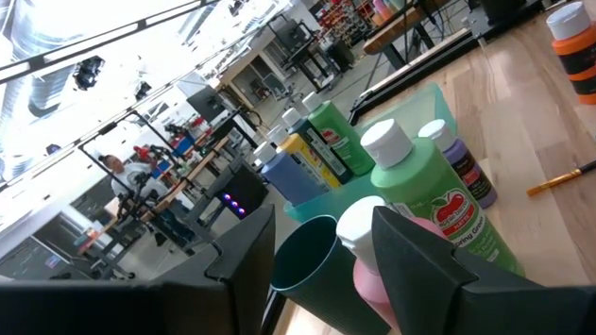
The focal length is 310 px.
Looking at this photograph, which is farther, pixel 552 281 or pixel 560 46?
pixel 560 46

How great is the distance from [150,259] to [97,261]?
0.55 m

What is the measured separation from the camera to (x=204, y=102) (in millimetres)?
3479

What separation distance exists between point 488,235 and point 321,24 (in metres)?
4.82

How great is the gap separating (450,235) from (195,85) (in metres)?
4.37

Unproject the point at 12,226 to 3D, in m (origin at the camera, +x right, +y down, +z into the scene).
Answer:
(-3.034, 0.633, 3.249)

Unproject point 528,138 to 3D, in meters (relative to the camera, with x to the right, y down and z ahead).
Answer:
(0.255, -0.032, 0.332)

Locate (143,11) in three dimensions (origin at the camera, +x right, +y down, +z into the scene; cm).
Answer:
(-157.8, -158.9, 312.5)

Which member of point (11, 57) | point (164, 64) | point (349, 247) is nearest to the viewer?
point (349, 247)

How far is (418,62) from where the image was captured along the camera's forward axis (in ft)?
2.43

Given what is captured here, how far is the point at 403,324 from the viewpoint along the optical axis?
0.08m

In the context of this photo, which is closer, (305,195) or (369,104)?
(305,195)

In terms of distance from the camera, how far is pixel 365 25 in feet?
14.82

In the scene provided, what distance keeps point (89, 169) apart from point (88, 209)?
48.9 cm

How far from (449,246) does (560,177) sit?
0.27 metres

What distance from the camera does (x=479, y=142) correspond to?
38.7cm

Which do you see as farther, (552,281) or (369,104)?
(369,104)

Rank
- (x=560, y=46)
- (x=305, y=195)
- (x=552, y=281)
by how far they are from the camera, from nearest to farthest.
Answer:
1. (x=552, y=281)
2. (x=560, y=46)
3. (x=305, y=195)

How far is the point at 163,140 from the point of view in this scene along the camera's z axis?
3.43 m

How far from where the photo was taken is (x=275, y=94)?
4.98 m

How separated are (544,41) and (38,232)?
174.55 inches

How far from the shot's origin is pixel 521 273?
0.23 meters

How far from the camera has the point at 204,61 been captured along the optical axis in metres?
4.51
